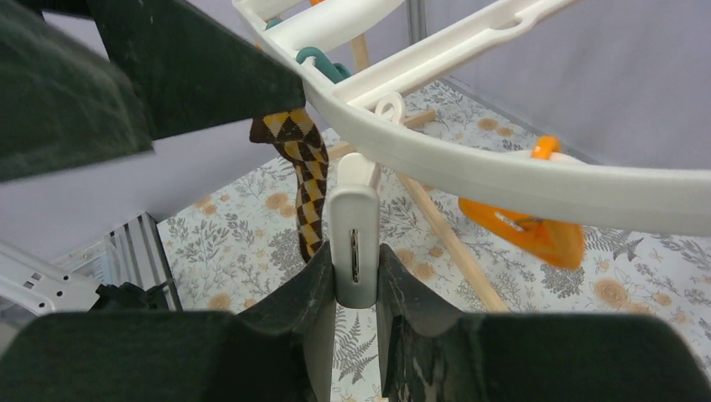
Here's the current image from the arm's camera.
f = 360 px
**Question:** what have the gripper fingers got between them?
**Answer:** a white plastic clip

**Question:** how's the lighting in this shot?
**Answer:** fairly even, a bit dim

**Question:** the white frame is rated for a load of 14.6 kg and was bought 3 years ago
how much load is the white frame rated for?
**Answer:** it's rated for 14.6 kg.

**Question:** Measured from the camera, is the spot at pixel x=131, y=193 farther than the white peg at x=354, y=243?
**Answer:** yes

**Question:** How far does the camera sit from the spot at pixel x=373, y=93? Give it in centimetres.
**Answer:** 12.0 cm

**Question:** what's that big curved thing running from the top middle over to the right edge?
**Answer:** it's part of a white plastic frame, like a hanging drying rack.

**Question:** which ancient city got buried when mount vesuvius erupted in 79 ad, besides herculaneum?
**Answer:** pompeii was buried by that eruption.

